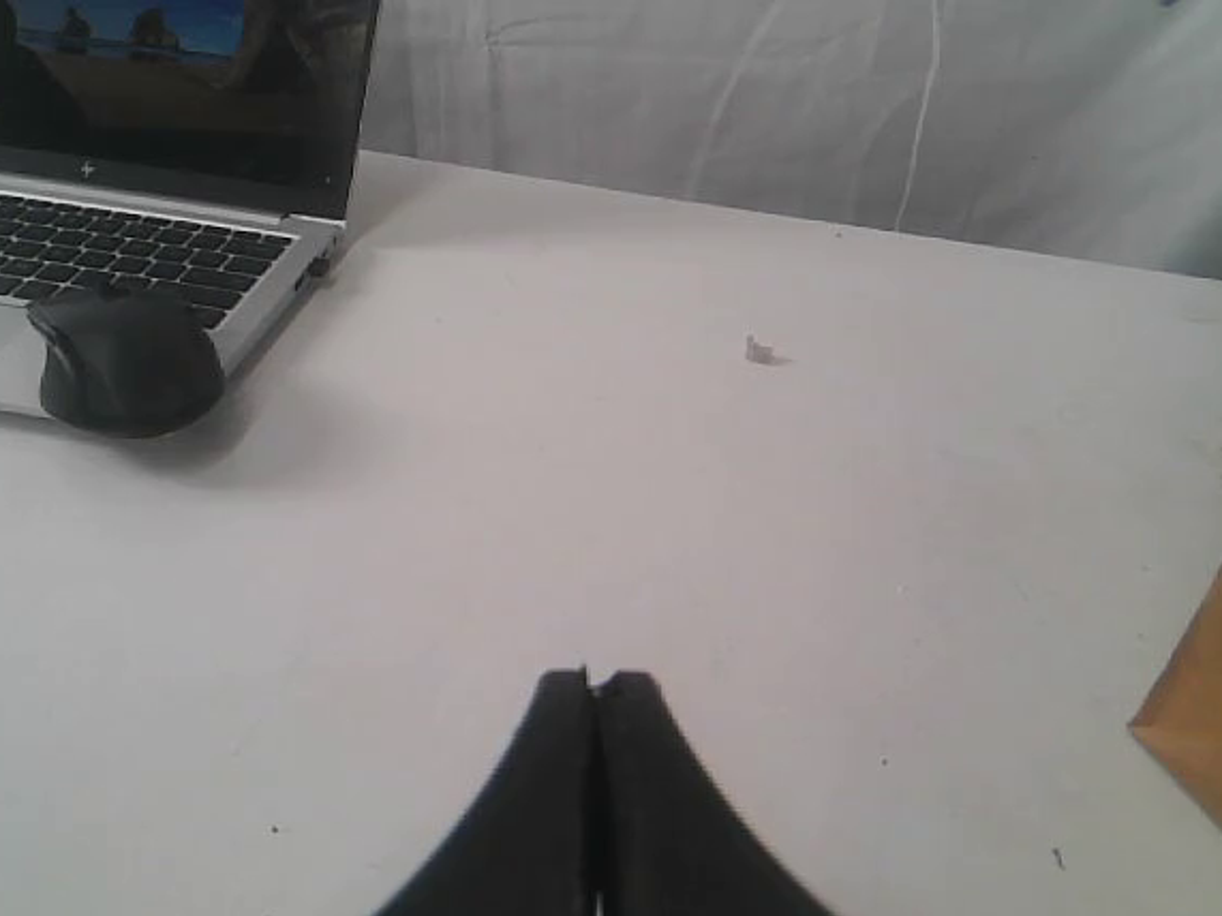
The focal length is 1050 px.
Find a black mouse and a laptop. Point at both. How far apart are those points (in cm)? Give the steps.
Black mouse: at (131, 364), depth ≈ 40.8 cm
Laptop: at (127, 144), depth ≈ 57.7 cm
Offset across the image ≈ 15.4 cm
Depth offset = 57.7 - 40.8 = 16.9 cm
Distance = √(offset across the image² + depth offset²) = √(15.4² + 16.9²) = 22.9 cm
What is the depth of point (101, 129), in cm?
57.6
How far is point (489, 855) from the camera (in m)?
0.079
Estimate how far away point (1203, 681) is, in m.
0.333
